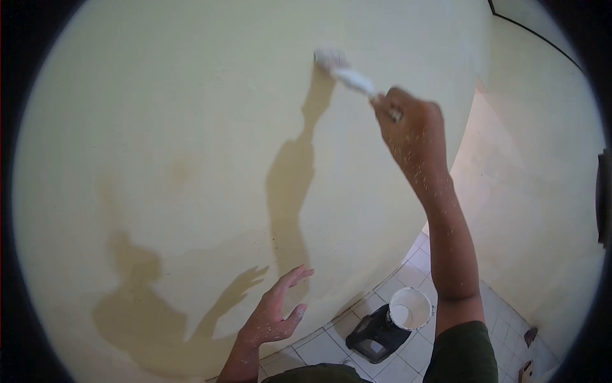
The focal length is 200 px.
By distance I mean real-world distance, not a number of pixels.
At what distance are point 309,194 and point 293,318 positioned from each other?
0.246 m

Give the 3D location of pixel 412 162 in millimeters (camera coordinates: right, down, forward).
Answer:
(108, -38, 189)

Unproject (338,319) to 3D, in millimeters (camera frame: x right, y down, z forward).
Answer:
(228, 1004, 1379)

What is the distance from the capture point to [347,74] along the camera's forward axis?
0.227 meters

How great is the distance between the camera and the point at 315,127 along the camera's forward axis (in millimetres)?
317

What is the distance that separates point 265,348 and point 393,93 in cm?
145.9

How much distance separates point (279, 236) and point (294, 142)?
211 millimetres

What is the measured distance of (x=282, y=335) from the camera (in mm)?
257

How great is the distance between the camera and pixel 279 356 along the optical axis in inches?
42.07

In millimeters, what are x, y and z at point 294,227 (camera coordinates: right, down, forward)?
(-37, 66, 434)

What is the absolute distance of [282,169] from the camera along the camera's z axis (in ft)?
1.073

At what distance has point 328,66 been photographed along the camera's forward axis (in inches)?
9.56

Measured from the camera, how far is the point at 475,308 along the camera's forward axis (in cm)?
19.5

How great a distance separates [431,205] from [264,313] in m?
0.293

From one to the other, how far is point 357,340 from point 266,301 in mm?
1224

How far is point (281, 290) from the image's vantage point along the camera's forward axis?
0.287 m

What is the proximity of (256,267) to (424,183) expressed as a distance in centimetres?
40.4

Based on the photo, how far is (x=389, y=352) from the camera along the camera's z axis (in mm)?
939
